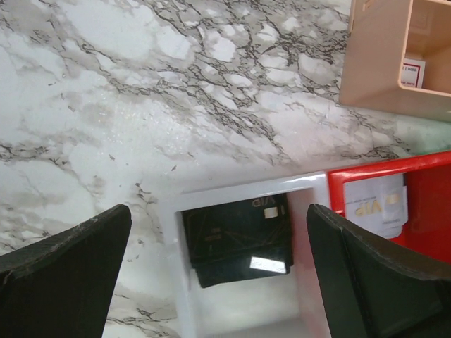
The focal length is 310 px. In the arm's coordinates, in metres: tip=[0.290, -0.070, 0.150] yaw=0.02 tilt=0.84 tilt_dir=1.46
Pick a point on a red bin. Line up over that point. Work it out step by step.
Red bin: pixel (440, 234)
Spot straight below the gripper: (204, 186)
Offset right in the image ≈ 0.207 m
Offset up in the image ≈ -0.042 m
Image right, in the arm's axes = (cos(yaw), sin(yaw)) = (cos(0.02), sin(0.02)) = (1.000, 0.020)
Image up, in the arm's axes = (-sin(yaw), cos(yaw)) = (-0.020, 1.000)
Move = offset right * image right + offset up * image up = 0.207 * (1.000, 0.020) + (-0.042) * (-0.020, 1.000) = (0.208, -0.038) m
Target = tip + move = (0.290, -0.070) + (0.208, -0.038) = (0.498, -0.108) m
Distance to move = sqrt(0.208^2 + (-0.038)^2) = 0.211 m
Already lined up (within 0.02 m)? 0.211 >= 0.02, so no
